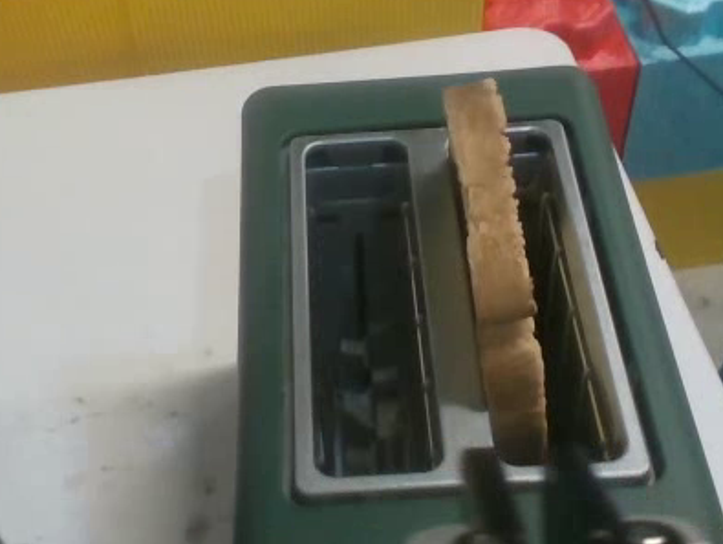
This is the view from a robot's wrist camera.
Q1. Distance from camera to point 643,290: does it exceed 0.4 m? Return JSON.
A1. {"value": false}

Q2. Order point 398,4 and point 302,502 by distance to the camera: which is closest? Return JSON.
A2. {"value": "point 302,502"}

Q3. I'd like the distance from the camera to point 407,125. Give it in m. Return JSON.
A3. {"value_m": 0.380}

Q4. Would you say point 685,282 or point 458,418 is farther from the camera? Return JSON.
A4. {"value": "point 685,282"}

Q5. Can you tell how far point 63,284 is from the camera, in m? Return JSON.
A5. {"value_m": 0.548}

